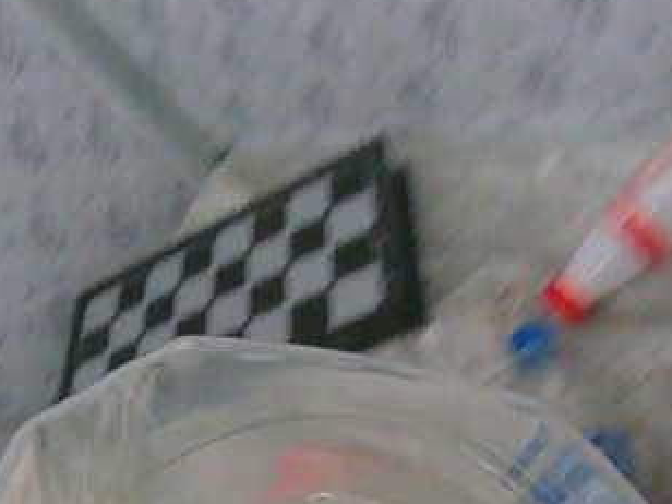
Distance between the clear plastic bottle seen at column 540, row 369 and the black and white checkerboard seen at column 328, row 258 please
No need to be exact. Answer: roughly 20 cm
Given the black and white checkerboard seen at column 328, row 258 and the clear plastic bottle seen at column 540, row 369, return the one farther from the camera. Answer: The farther one is the black and white checkerboard.
